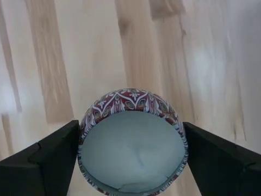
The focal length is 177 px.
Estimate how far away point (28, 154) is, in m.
0.065
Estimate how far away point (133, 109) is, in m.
0.086
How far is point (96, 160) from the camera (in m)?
0.100
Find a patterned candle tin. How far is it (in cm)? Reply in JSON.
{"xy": [131, 143], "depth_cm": 9.8}
